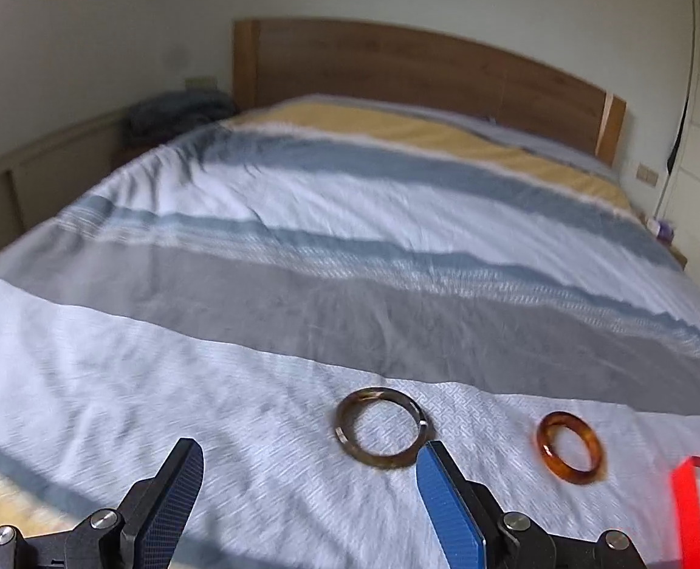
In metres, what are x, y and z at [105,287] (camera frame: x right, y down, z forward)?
(-0.282, -0.007, 0.371)

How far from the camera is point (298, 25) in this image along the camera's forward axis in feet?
4.500

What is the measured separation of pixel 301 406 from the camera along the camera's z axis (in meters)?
0.285

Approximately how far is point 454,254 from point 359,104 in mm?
978

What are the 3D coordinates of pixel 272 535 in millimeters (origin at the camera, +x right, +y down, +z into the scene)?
(-46, 156, 192)

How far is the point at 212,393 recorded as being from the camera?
0.918 feet

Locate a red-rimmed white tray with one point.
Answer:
[686, 548]

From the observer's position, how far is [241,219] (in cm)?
56.2

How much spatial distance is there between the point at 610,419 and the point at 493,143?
3.834 ft

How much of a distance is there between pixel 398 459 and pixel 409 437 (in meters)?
0.025

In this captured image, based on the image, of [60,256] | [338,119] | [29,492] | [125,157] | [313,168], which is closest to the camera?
[29,492]

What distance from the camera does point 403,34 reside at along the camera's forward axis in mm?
1364

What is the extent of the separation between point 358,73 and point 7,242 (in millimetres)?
1525

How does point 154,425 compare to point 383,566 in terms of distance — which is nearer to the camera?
point 383,566

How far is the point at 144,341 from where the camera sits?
0.310m

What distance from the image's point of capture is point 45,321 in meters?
0.301

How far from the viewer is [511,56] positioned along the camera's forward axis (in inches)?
53.01

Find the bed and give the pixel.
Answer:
(302, 250)

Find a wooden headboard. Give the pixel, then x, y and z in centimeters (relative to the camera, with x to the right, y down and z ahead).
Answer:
[423, 67], at (34.0, -96.0, 142.9)

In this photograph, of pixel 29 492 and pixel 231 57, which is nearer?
pixel 29 492
